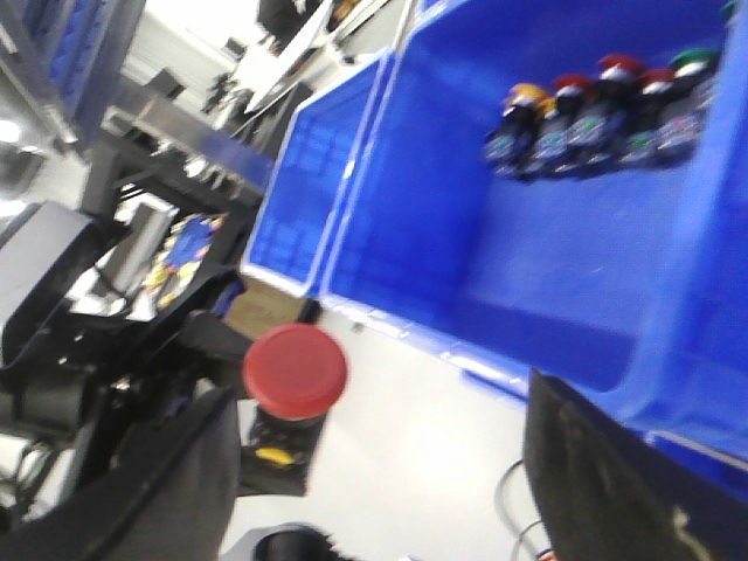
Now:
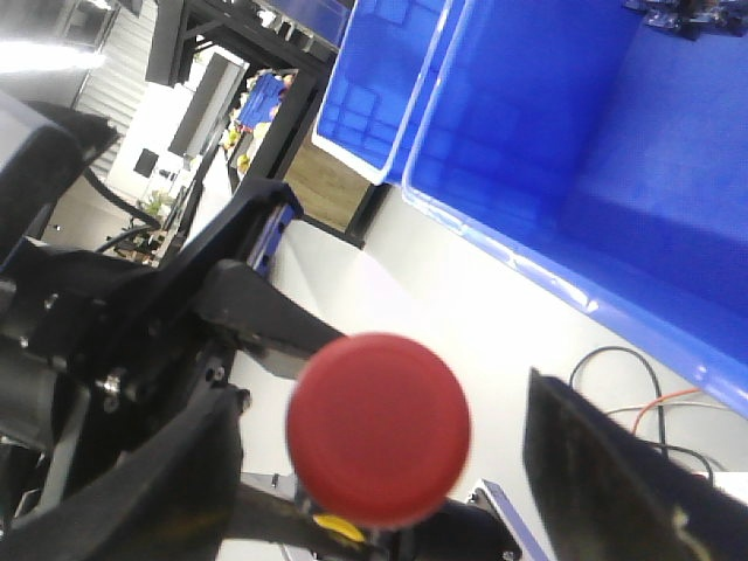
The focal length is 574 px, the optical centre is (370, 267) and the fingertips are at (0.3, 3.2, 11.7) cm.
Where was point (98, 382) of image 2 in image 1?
[112, 385]
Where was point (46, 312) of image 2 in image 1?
[76, 342]
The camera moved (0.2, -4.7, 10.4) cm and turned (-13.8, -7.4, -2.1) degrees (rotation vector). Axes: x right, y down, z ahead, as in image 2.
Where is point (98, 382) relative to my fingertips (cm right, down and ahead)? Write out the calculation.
Same point in image 1: (112, 385)
Lens distortion: small
Corrected for the turn = (112, 385) rotated by (13.8, 7.4, 2.1) degrees = (199, 235)
Shift in y = 235 − 382 = -147 px
Pixels from centre = 235 − 267 = -32 px
Depth = (focal length × move down − pixels from centre × move ahead) / shift = (574 × (-4.7) − (-32) × 10.4) / (-147) = (-2697.8 − (-332.8)) / (-147) = -2365 / (-147) = 16.1 cm
Right of the camera = (x − centre x) × depth / focal length = (98 − 370) × 16.1 / 574 = -7.6 cm
Down from the camera = (y − centre y) × depth / focal length = (382 − 267) × 16.1 / 574 = 3.2 cm
From the fingertips = (right, down, depth) − fingertips = (-7.6, 3.2, 16.1) − (0.3, 3.2, 11.7) = (-7.9, 0.0, 4.4) cm
Between the fingers? no
